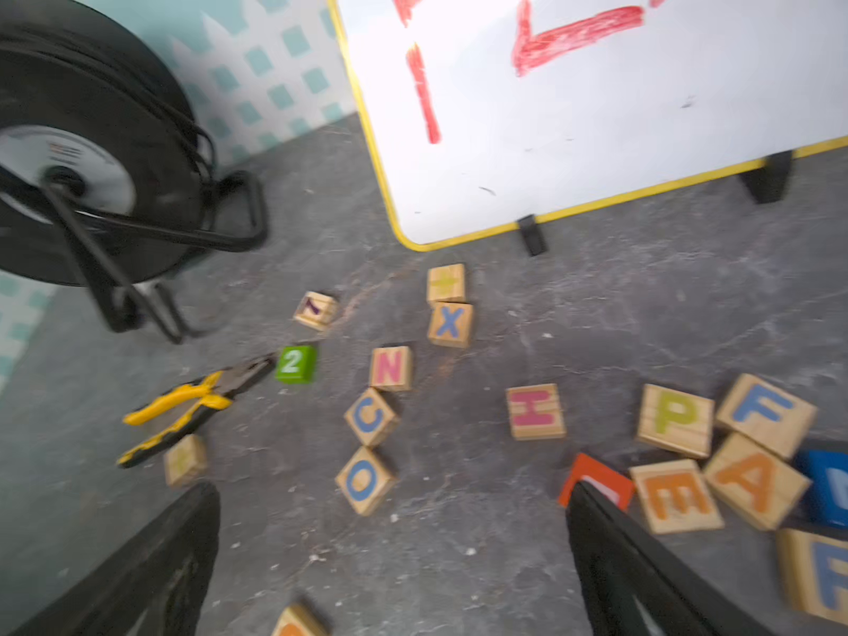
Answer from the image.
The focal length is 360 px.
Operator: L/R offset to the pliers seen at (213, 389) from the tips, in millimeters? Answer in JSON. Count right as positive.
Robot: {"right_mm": -177}
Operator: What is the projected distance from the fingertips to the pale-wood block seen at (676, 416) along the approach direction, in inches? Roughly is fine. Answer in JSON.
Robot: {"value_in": 4}
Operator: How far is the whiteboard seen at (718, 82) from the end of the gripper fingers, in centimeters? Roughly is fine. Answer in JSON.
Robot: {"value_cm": 31}
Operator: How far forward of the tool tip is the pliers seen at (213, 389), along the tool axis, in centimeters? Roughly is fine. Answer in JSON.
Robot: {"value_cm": 21}
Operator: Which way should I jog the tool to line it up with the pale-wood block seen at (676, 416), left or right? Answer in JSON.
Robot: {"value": "right"}
